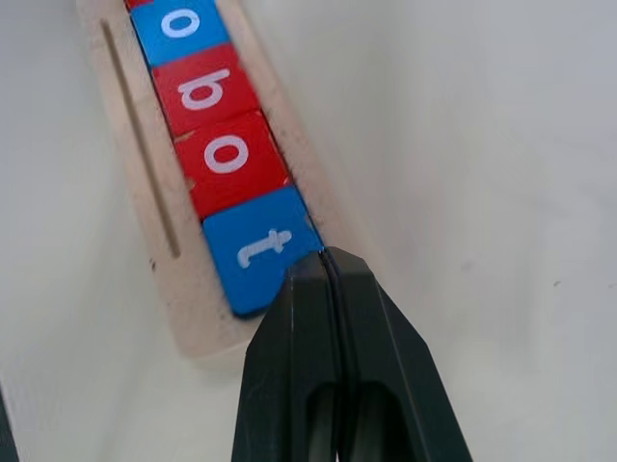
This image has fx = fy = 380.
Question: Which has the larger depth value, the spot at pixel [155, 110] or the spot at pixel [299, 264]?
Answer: the spot at pixel [155, 110]

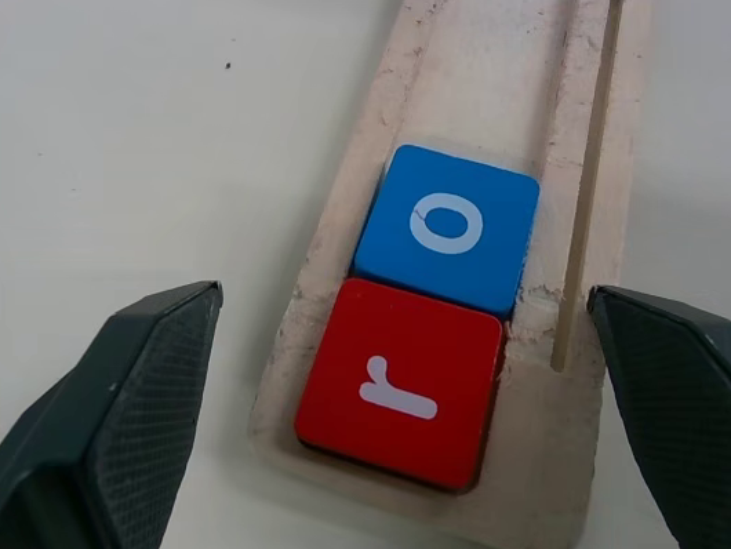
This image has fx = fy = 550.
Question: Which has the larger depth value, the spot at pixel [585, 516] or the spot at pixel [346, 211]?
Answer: the spot at pixel [346, 211]

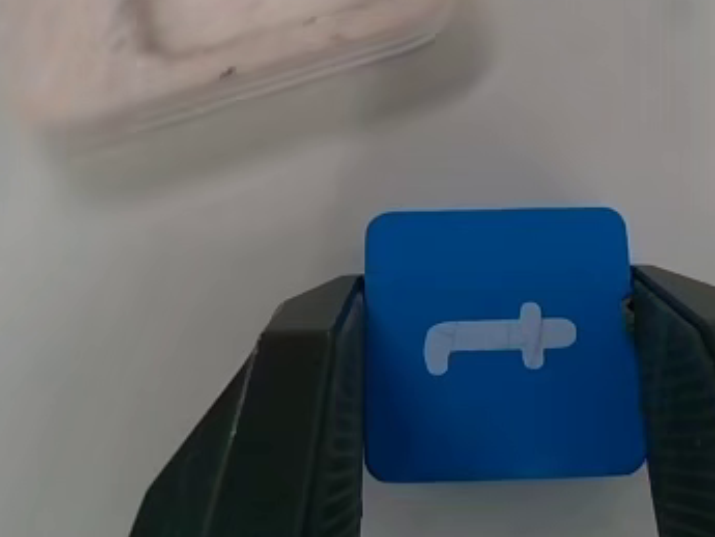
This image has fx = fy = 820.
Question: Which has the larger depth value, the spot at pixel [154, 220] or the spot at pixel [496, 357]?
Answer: the spot at pixel [154, 220]

